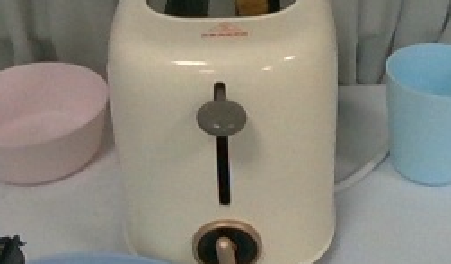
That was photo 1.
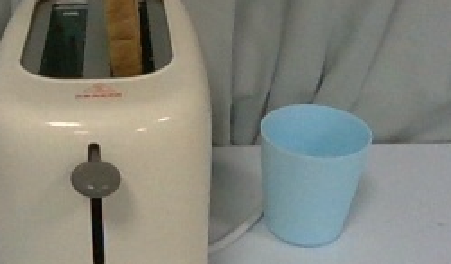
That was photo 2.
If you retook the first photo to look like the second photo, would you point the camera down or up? up
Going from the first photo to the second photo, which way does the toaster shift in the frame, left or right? left
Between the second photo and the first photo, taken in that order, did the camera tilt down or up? down
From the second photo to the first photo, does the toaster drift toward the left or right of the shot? right
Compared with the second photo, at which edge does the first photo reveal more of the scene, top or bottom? bottom
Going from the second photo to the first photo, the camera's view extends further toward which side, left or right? left
